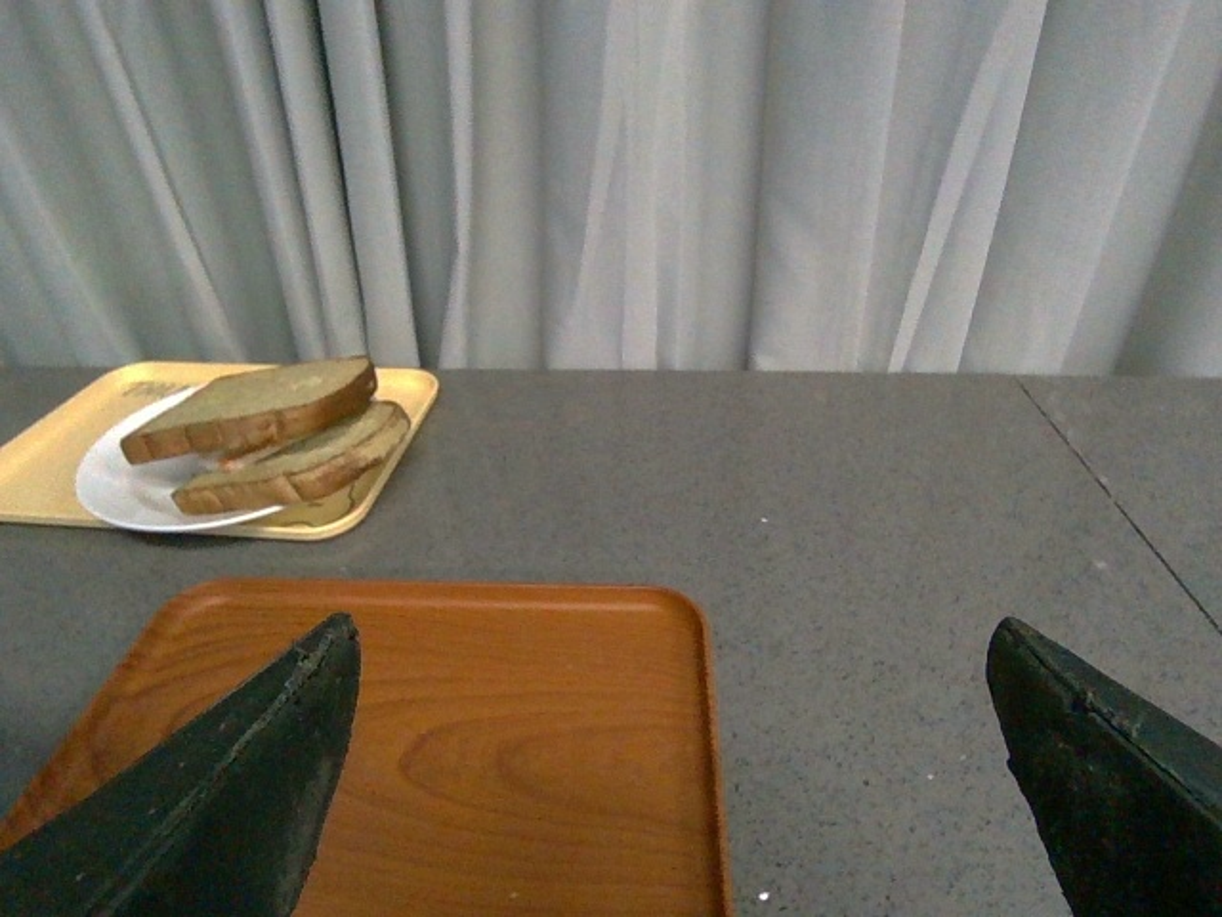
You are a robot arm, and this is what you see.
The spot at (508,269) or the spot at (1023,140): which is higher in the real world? The spot at (1023,140).
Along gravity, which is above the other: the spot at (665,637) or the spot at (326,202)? The spot at (326,202).
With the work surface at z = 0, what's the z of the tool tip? Roughly 23.7 cm.
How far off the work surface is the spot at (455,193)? Roughly 15.8 cm.
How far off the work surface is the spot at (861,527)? Roughly 0.0 cm.
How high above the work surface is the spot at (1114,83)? Roughly 23.7 cm.
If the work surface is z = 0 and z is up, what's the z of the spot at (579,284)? Roughly 8.6 cm.
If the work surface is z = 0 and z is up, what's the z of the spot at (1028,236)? Roughly 12.9 cm.
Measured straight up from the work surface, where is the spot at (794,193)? Roughly 16.1 cm.
